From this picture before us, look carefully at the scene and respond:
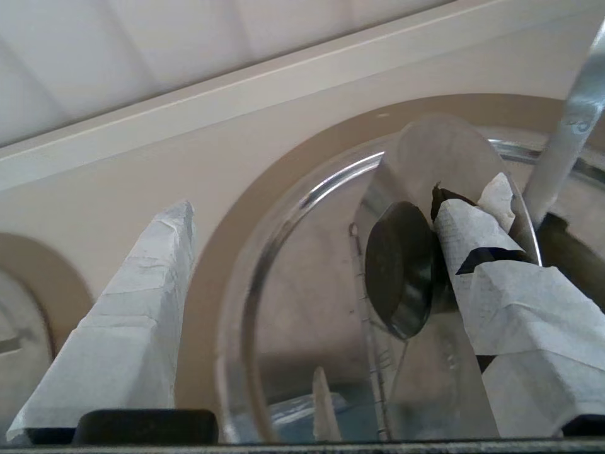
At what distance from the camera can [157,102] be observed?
0.290 metres

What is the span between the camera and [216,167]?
28.0cm

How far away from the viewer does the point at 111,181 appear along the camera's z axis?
0.294 metres

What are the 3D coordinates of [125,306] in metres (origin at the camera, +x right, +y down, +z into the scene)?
(-0.036, 0.016, 0.080)

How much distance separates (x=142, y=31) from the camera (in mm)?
271

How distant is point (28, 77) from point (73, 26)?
56 mm

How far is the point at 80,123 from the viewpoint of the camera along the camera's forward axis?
298 millimetres

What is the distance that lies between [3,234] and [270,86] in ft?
0.748

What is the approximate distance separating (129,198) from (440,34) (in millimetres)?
243

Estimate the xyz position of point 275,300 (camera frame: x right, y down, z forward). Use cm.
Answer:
(-1.5, 4.1, 22.4)

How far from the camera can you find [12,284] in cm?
26.0

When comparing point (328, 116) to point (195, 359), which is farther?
point (328, 116)

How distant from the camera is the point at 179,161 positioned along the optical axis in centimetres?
29.0

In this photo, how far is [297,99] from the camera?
11.65 inches

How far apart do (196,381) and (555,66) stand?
0.285 metres

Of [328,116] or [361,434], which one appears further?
[328,116]
